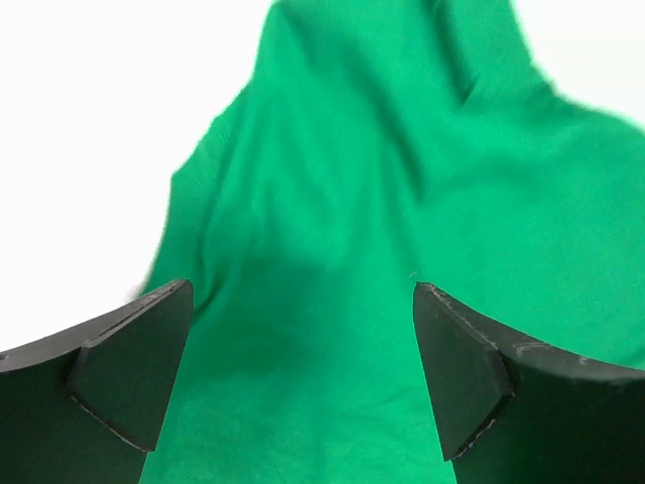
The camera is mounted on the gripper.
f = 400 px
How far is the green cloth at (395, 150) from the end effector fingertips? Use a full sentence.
Measured at the fingertips, my distance to the green cloth is 13.1cm.

